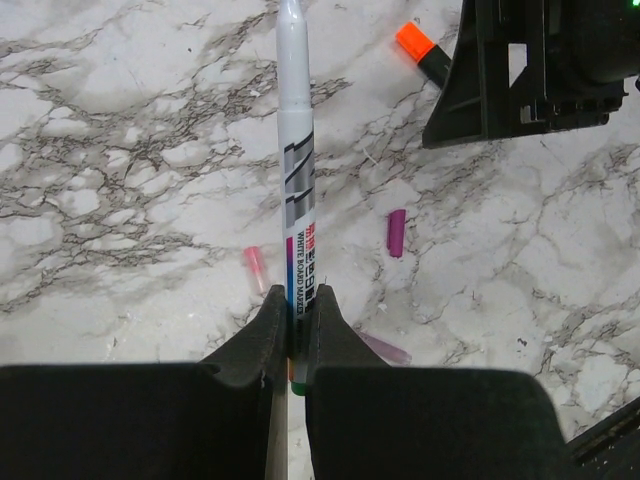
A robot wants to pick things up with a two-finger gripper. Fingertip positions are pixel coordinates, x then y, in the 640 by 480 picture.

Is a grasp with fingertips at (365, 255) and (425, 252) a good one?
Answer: No

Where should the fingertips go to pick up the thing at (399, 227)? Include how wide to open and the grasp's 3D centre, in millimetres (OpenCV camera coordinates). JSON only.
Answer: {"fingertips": [[376, 233], [413, 234]], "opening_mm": 34, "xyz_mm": [64, -10, 349]}

